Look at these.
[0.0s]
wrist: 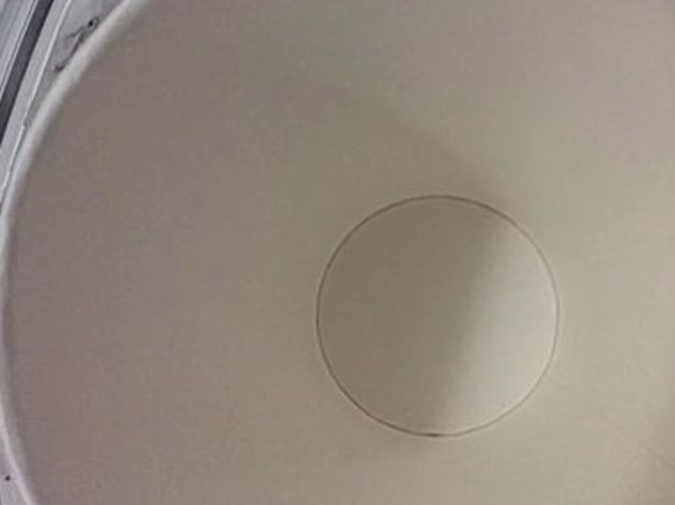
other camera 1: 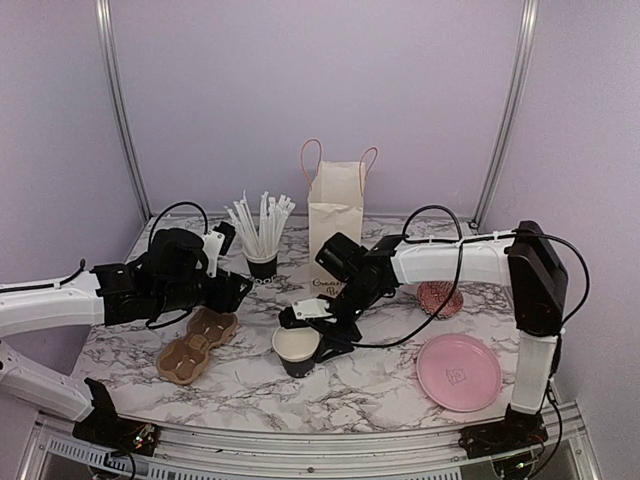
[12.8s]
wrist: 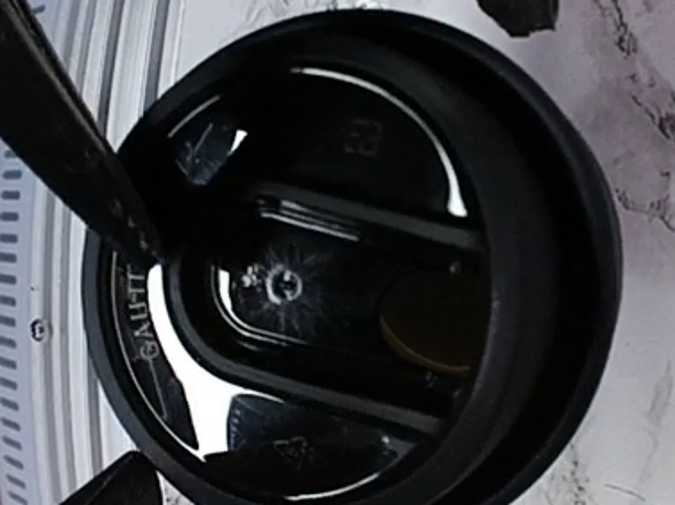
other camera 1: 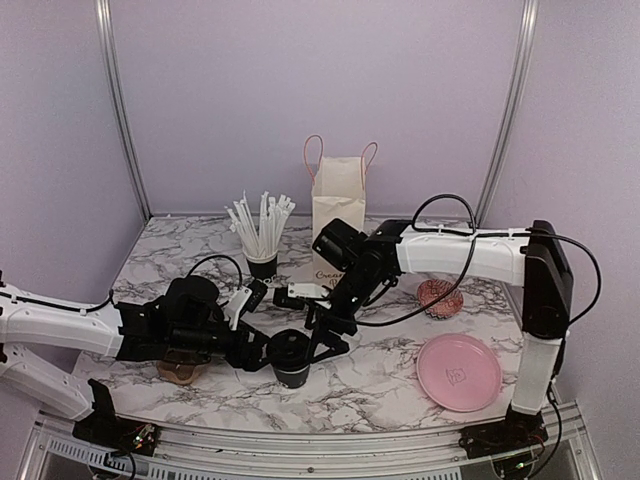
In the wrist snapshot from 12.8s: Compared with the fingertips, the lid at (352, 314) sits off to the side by 1.1 cm to the left.
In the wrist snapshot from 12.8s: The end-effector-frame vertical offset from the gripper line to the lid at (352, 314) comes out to 3.7 cm up.
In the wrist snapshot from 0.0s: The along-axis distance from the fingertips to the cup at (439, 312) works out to 4.7 cm.
